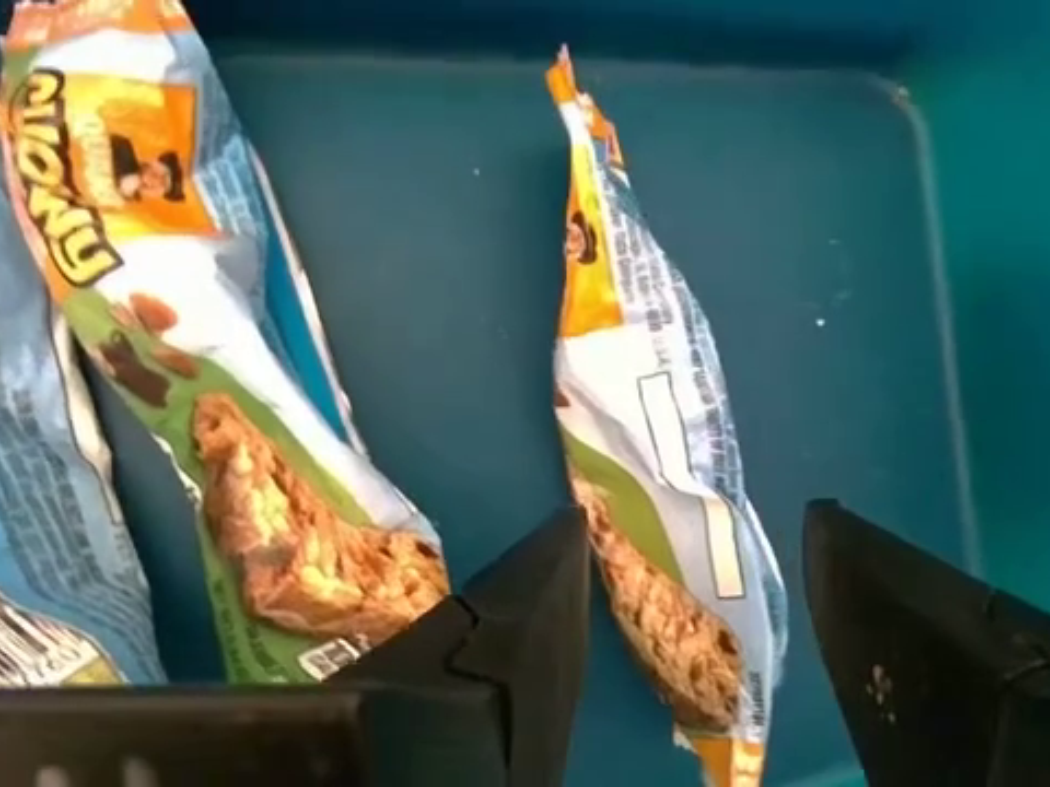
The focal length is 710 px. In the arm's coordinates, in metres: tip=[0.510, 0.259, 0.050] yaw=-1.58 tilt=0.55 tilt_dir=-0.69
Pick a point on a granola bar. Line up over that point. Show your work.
Granola bar: at (652, 473)
Going straight down, the gripper lands at: (654, 516)
Gap right in the picture ≈ -0.001 m
Gap up in the picture ≈ 0.008 m
Picture right, in the arm's axes = (cos(yaw), sin(yaw)) = (cos(-1.58), sin(-1.58)) = (-0.009, -1.000)
Picture up, in the arm's axes = (-sin(yaw), cos(yaw)) = (1.000, -0.009)
Move = gap right × picture right + gap up × picture up = -0.001 × (-0.009, -1.000) + 0.008 × (1.000, -0.009) = (0.008, 0.001) m
New position = tip + move = (0.510, 0.259) + (0.008, 0.001) = (0.518, 0.260) m
Distance to move = √(0.008² + 0.001²) = 0.008 m
Lined up already (within 0.02 m)? 0.008 < 0.02, so yes
